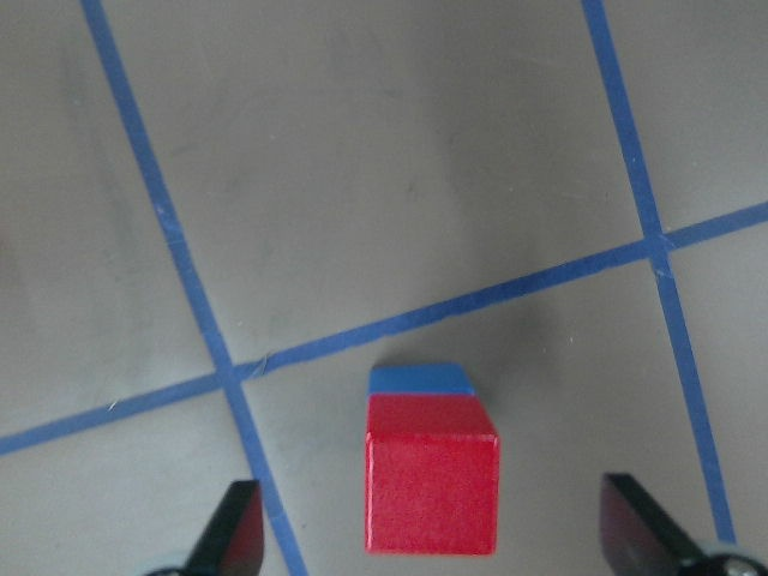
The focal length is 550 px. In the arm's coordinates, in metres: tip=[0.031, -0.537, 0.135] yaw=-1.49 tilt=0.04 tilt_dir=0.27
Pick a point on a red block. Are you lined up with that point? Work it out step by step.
Red block: at (430, 443)
Where the gripper would land: (421, 446)
Error right in the image ≈ 0.003 m
Error up in the image ≈ 0.001 m
Image right, in the arm's axes = (cos(yaw), sin(yaw)) = (cos(-1.49), sin(-1.49)) = (0.081, -0.997)
Image up, in the arm's axes = (-sin(yaw), cos(yaw)) = (0.997, 0.081)
Move = error right × image right + error up × image up = 0.003 × (0.081, -0.997) + 0.001 × (0.997, 0.081) = (0.001, -0.003) m
Goal = tip + move = (0.031, -0.537) + (0.001, -0.003) = (0.032, -0.540) m
Length of the move = √(0.001² + (-0.003)²) = 0.003 m
Lined up (within 0.02 m)? 0.003 < 0.02, so yes
